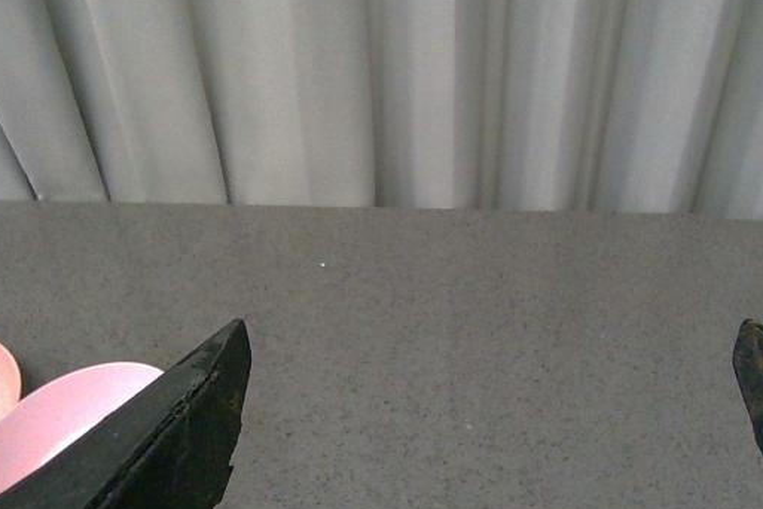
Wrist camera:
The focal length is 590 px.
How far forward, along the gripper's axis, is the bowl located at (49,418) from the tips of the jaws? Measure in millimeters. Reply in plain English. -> The forward distance from the fingertips along the tool axis to the bowl located at (49,418) is 195 millimeters.
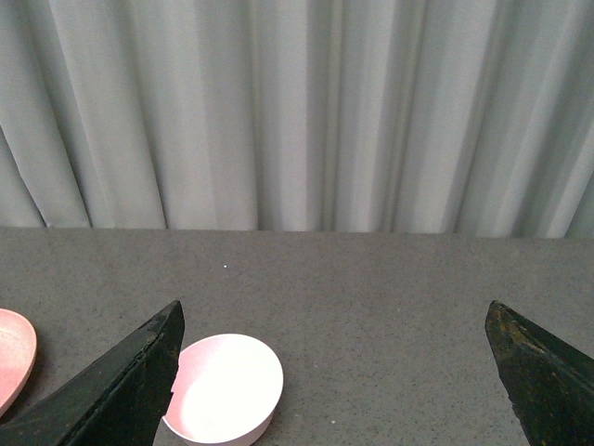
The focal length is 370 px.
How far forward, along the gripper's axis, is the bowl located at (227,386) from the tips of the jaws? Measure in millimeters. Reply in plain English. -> The forward distance from the fingertips along the tool axis to the bowl located at (227,386) is 197 millimeters.
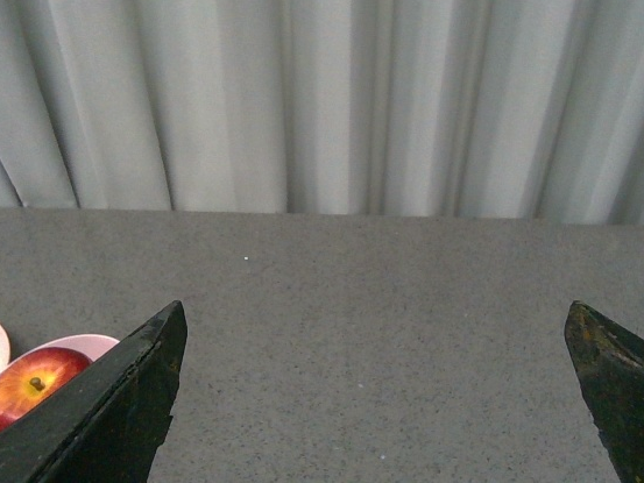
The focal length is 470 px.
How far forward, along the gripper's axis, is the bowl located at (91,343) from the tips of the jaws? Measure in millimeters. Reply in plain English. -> The forward distance from the fingertips along the tool axis to the bowl located at (91,343) is 227 millimeters.
